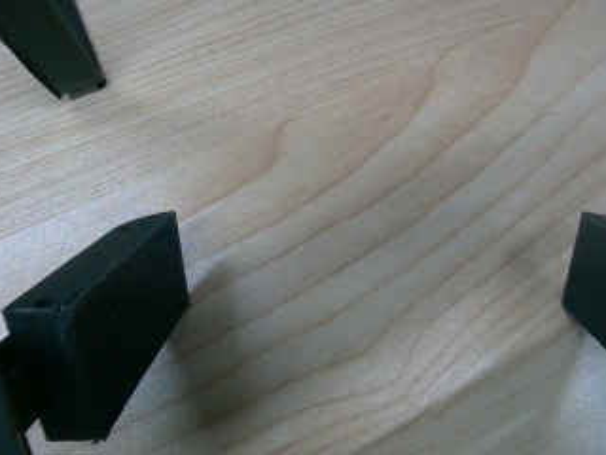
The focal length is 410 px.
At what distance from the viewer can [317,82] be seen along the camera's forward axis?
0.436ft

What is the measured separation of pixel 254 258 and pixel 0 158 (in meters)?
0.083

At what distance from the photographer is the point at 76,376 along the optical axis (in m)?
0.062

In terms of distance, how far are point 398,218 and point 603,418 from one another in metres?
0.066

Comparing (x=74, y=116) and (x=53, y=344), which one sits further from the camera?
(x=74, y=116)

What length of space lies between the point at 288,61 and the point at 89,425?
115 millimetres

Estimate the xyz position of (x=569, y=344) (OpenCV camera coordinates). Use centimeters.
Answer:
(6.4, 2.8, 9.3)

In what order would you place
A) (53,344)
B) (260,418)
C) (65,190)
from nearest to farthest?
1. (53,344)
2. (260,418)
3. (65,190)

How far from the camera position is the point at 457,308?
99 millimetres

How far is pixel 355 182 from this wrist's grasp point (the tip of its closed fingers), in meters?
0.021

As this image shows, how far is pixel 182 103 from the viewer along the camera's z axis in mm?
133

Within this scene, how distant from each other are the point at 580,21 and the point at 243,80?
0.121m

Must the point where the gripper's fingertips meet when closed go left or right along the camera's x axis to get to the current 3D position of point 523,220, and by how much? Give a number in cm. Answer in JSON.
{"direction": "right", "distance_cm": 4.1}

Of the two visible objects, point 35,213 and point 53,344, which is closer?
point 53,344

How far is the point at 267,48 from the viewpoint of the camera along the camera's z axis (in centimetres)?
14.1

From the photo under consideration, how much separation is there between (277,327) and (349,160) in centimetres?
5.2

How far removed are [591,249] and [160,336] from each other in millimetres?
88

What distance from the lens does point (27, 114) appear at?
135 millimetres

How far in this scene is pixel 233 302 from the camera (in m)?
0.105

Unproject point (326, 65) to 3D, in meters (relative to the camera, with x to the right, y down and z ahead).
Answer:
(0.008, -0.054, 0.136)

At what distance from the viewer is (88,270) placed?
0.069 m

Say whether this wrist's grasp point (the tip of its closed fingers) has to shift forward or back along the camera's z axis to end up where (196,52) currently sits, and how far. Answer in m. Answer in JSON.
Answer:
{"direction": "forward", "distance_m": 0.030}

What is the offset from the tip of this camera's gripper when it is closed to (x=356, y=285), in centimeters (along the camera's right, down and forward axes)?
(-0.6, 0.7, -0.8)

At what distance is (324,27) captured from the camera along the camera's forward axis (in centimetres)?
14.3

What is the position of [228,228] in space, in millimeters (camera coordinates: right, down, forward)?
(-20, 0, 113)

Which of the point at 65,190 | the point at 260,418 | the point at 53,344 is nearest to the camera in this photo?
the point at 53,344

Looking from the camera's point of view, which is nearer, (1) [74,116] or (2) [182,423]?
(2) [182,423]
